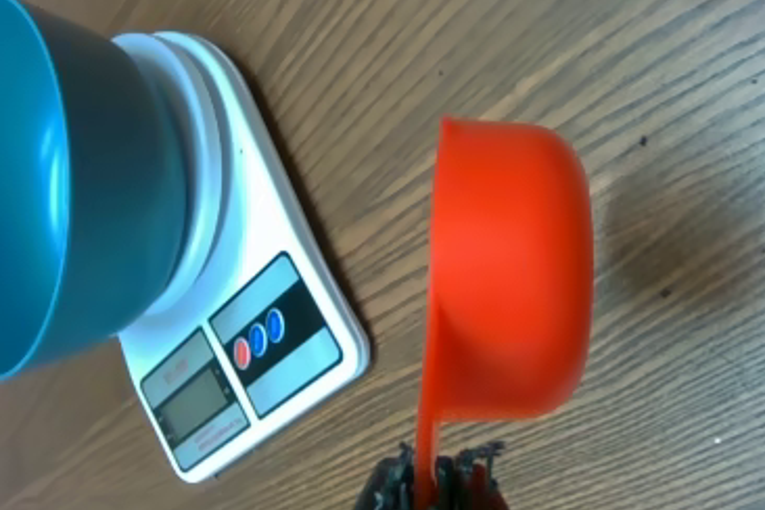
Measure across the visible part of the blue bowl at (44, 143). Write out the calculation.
Actual span ≈ 13.6 cm
Edges: (47, 13), (47, 360)
Apparent span = 360 - 13 = 347 px
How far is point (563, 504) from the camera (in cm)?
24.7
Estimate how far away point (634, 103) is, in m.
0.229
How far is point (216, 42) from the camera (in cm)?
35.9
